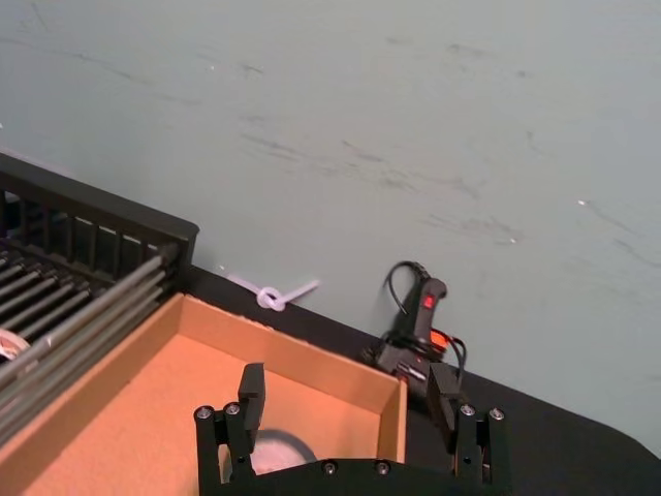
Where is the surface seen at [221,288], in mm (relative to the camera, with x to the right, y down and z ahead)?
(-118, 37, 430)

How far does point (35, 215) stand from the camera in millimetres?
359

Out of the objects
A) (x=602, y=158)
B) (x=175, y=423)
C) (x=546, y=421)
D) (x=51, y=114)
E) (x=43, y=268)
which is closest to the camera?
(x=175, y=423)

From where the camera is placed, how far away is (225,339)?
1.123 feet

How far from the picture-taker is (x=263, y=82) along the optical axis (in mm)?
364

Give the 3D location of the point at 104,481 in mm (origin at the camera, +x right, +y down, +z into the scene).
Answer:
(-130, 129, 230)

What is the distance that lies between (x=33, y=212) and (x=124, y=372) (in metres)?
0.184

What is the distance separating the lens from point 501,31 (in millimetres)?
311

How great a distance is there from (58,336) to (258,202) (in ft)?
0.742

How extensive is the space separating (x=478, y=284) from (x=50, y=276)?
38.8 cm

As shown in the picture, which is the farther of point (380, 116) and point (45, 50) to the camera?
point (45, 50)

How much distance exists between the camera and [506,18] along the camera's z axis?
12.08 inches

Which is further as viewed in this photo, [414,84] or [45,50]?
[45,50]

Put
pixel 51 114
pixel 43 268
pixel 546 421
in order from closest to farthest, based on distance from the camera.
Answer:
1. pixel 43 268
2. pixel 546 421
3. pixel 51 114

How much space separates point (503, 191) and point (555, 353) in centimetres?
17.4

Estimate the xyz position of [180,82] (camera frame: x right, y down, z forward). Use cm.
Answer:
(-14.5, -16.3, 38.2)

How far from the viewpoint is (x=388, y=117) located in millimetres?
350

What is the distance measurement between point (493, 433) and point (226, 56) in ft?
1.183

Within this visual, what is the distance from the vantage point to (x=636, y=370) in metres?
0.385

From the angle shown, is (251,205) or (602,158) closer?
(602,158)

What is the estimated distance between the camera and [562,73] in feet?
1.021

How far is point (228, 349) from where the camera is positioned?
346 mm

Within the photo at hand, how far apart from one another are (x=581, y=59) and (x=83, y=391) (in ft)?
1.351
